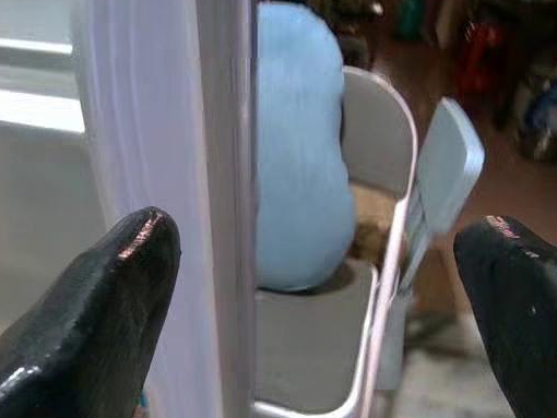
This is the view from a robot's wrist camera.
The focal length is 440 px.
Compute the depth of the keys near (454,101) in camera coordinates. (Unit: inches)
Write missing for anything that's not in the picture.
missing
